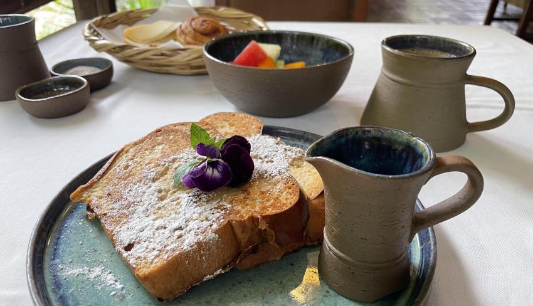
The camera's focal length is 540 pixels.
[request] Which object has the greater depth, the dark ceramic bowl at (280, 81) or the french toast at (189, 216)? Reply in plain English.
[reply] I think the dark ceramic bowl.
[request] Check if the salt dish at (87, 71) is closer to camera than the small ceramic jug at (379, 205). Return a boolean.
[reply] false
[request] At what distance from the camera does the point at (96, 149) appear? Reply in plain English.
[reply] I'd estimate 45.1 cm.
